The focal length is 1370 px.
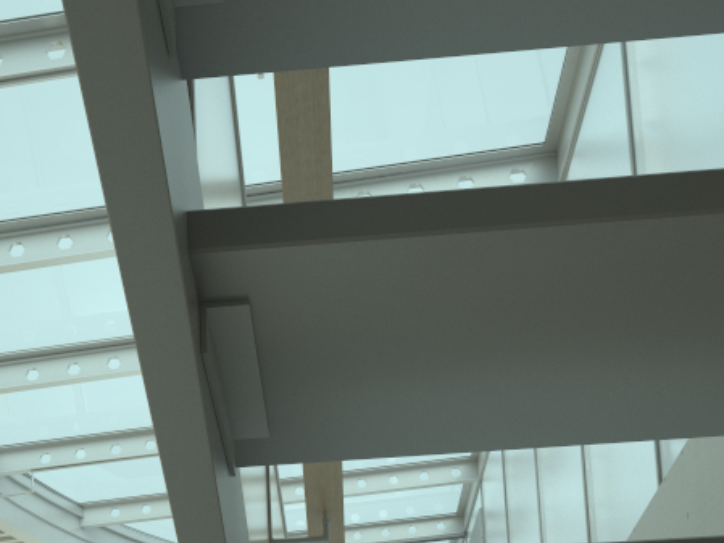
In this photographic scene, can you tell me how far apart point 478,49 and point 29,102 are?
265 inches

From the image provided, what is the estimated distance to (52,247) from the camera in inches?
343

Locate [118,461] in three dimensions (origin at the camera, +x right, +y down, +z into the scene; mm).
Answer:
(-2035, 1488, 11724)

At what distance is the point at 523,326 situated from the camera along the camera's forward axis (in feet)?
4.57

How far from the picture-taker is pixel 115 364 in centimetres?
1061

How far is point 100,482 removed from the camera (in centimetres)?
1279

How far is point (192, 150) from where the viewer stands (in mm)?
1358

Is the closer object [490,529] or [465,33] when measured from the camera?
[465,33]

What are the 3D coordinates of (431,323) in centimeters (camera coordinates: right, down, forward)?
(7, 5, 137)

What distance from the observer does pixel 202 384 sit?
1.27 metres

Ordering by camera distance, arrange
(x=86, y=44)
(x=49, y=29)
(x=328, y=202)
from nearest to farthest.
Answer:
1. (x=86, y=44)
2. (x=328, y=202)
3. (x=49, y=29)

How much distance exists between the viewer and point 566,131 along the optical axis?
862cm

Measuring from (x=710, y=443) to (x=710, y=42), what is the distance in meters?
1.42

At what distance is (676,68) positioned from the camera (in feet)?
20.3

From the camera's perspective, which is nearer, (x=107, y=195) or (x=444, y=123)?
(x=107, y=195)

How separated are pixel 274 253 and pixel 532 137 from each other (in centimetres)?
767

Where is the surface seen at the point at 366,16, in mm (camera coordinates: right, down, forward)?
(1, -191, 1257)

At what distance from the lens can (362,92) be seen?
8155mm

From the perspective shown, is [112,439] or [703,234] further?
[112,439]

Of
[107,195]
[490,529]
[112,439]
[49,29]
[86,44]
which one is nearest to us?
[86,44]

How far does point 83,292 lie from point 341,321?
27.6ft

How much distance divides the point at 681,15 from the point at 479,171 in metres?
7.66

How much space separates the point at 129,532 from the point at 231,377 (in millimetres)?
12997
